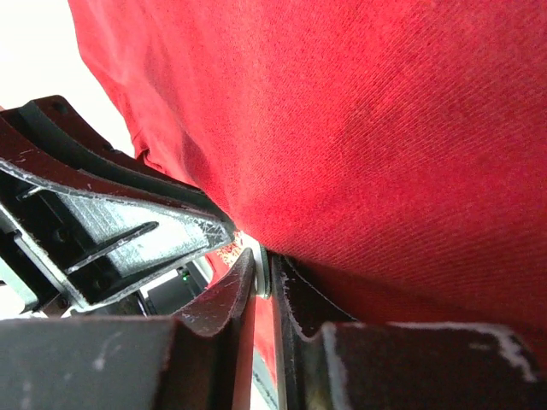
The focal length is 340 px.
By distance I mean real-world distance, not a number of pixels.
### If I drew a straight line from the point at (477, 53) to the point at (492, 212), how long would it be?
Roughly 0.026 metres.

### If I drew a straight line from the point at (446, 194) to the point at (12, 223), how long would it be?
Roughly 0.171 metres.

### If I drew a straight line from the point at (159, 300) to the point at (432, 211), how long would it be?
Roughly 0.412 metres.

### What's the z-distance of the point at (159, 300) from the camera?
0.421 metres.

